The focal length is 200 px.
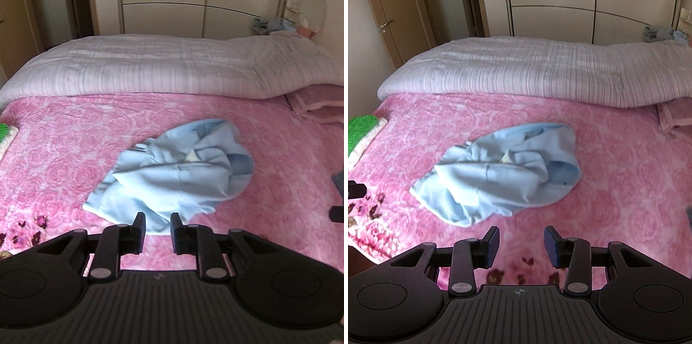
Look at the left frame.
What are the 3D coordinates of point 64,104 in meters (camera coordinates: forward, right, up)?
(0.767, -0.493, 0.312)

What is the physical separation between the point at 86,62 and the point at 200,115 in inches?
23.89

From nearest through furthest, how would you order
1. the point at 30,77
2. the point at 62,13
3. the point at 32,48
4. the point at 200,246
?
the point at 200,246 < the point at 30,77 < the point at 32,48 < the point at 62,13

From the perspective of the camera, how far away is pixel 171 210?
0.490 metres

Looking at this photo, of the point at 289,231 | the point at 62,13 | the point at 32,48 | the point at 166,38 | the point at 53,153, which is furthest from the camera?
the point at 62,13

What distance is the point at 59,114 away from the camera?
729mm

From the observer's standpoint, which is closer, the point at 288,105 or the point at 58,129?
the point at 58,129

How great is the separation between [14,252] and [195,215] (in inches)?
20.46

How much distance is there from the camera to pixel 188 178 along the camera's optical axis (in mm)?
512

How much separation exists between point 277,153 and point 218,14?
5.935 feet

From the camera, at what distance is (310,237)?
18.52 inches

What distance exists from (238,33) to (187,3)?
2.138 ft

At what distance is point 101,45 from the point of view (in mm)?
892

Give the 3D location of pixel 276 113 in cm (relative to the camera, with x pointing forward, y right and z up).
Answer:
(81.2, 50.6, 27.6)

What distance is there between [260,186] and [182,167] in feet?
0.870

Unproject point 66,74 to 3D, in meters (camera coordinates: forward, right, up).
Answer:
(0.739, -0.489, 0.460)

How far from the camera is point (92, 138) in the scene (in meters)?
0.658

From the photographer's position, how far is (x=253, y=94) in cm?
80.9

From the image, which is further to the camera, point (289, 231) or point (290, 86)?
point (290, 86)

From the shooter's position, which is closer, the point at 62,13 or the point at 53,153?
the point at 53,153

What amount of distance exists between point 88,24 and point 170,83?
3.106 meters

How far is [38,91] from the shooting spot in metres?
0.752

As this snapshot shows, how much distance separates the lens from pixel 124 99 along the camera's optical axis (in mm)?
784
